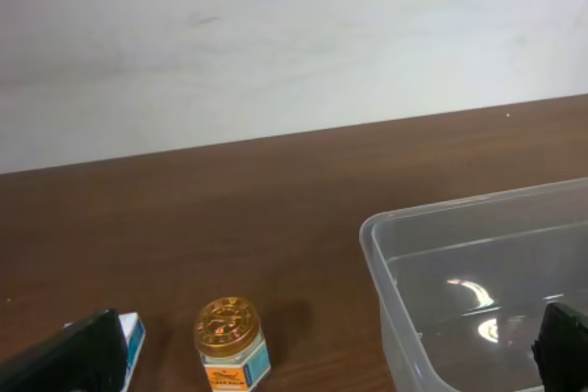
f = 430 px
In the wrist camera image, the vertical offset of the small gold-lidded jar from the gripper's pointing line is 12.2 centimetres down.
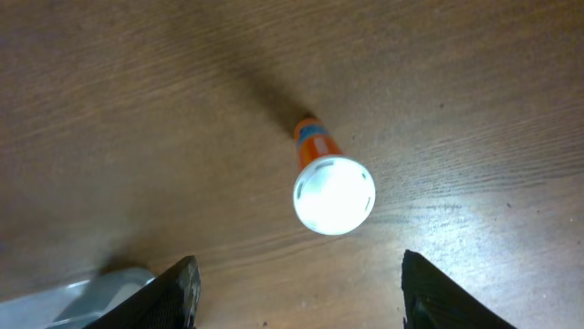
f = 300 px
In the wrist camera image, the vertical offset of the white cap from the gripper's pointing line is 1.2 centimetres up.
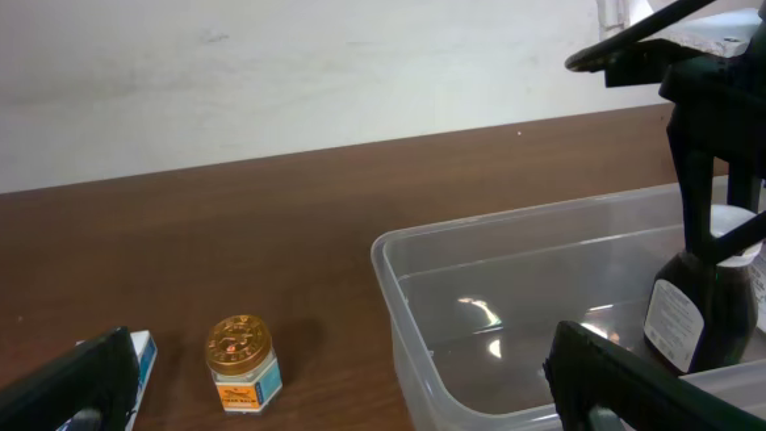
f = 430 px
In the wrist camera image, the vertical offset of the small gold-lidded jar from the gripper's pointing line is 12.1 centimetres down.
